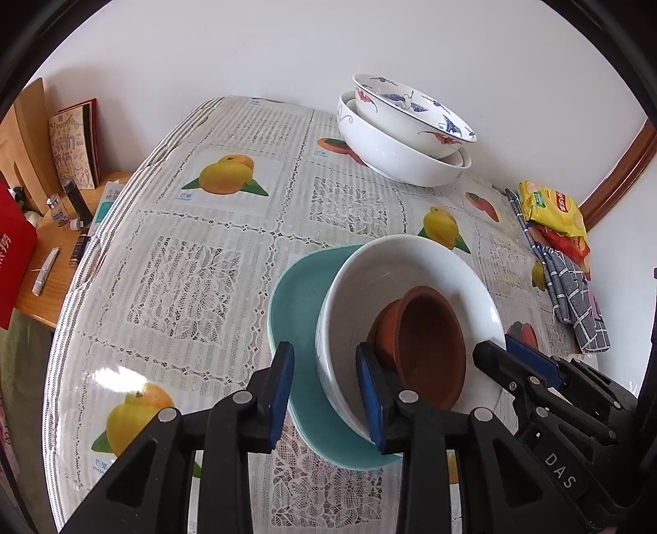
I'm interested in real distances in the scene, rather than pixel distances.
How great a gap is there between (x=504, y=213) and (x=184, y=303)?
1.688ft

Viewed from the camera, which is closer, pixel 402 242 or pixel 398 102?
pixel 402 242

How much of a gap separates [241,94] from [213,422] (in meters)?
0.458

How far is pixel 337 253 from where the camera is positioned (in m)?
0.169

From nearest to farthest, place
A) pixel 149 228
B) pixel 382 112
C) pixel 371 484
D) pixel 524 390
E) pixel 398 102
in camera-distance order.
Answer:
pixel 524 390, pixel 371 484, pixel 149 228, pixel 382 112, pixel 398 102

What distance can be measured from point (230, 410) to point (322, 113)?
16.69 inches

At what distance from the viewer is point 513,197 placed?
0.416 m

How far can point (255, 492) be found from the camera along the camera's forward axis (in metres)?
0.116

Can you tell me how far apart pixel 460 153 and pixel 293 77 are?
28.5cm

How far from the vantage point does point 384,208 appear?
261 millimetres

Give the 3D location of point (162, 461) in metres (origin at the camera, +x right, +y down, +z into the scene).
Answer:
(-0.042, 0.046, 0.044)

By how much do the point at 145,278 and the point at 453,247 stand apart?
1.017ft

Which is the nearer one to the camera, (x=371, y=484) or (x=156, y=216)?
(x=371, y=484)

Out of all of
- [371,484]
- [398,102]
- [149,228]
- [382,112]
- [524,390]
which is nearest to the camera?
[524,390]

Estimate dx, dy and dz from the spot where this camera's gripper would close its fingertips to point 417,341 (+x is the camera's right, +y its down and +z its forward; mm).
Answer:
(52, -4, 1)

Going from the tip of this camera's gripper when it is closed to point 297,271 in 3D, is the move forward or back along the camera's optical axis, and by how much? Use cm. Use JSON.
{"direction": "forward", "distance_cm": 2.6}

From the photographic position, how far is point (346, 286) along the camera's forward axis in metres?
0.121

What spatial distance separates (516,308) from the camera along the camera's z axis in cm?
25.9

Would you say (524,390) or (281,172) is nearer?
(524,390)

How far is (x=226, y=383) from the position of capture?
14.5 cm

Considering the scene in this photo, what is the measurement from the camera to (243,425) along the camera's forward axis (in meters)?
0.068

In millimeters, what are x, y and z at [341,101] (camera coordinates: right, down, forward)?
(20, -217, 239)

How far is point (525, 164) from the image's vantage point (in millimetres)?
383

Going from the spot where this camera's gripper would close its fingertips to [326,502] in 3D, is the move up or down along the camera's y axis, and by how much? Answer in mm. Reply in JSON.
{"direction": "down", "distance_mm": 108}

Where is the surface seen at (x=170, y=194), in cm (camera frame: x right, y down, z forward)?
(-14.7, -8.7, 19.7)

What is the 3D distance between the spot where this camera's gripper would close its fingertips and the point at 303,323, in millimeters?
22

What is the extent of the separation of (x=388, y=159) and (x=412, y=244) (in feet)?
0.504
